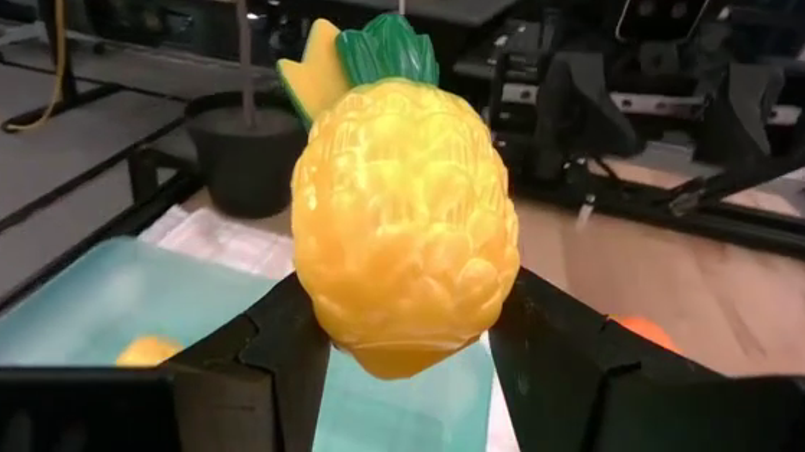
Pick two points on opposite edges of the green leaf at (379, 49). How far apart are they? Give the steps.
Real size ≈ 1.9 cm
Endpoints: (337, 50), (432, 48)
Apparent size = √((432 − 337)² + (50 − 48)²) = 95 px
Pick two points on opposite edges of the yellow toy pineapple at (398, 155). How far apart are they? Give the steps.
Real size ≈ 7.0 cm
Endpoints: (386, 14), (417, 371)
Apparent size = √((417 − 386)² + (371 − 14)²) = 358 px
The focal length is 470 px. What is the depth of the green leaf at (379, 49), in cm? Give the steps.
Distance from the camera = focal length × real size ÷ apparent size = 470 × 1.9 ÷ 95 = 9.4 cm
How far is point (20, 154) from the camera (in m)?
2.084
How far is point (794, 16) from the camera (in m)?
2.761
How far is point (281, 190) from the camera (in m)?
0.462
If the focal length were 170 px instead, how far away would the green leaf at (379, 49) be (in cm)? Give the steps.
Distance from the camera = focal length × real size ÷ apparent size = 170 × 1.9 ÷ 95 = 3.4 cm
